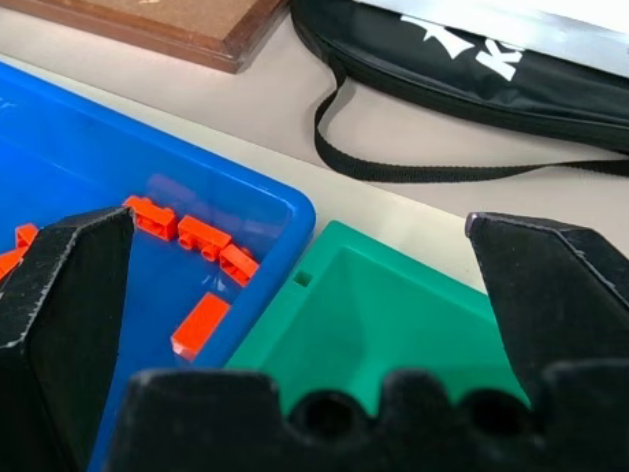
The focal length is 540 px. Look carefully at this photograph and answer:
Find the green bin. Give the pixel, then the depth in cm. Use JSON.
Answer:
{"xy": [382, 315], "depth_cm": 21.3}

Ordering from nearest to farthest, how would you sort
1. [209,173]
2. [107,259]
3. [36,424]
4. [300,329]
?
[36,424] < [107,259] < [300,329] < [209,173]

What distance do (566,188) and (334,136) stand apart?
0.149m

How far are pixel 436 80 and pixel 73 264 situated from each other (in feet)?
1.087

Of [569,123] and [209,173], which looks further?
[569,123]

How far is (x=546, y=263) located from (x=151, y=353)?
190 millimetres

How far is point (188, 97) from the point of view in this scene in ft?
1.172

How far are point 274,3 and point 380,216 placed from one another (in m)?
0.201

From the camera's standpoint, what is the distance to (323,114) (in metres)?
0.365

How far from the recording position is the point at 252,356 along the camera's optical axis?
17.3 centimetres

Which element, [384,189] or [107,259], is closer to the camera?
[107,259]

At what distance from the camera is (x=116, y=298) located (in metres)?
0.083

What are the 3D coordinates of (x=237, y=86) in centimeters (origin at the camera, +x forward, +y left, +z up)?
(37.1, 5.4, 10.4)

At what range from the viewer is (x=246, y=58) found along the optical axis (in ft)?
1.274

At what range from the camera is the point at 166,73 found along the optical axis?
1.213 ft

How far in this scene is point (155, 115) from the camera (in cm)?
34.1

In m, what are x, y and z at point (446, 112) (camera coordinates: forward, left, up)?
(0.371, -0.088, 0.084)

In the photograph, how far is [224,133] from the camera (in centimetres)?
33.9
